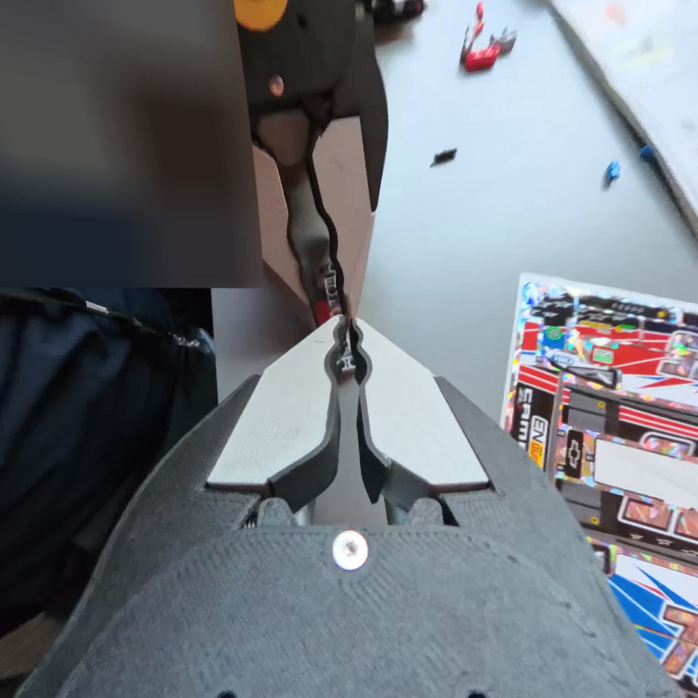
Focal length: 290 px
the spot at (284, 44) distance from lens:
11.3 centimeters
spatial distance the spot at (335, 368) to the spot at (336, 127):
10.7 centimeters
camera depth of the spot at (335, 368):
11.3 centimeters
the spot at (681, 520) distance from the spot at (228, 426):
20.8 centimeters
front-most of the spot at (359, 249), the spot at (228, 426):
The spot at (228, 426)
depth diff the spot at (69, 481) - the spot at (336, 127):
8.7 centimeters
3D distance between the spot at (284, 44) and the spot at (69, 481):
30.1 centimeters
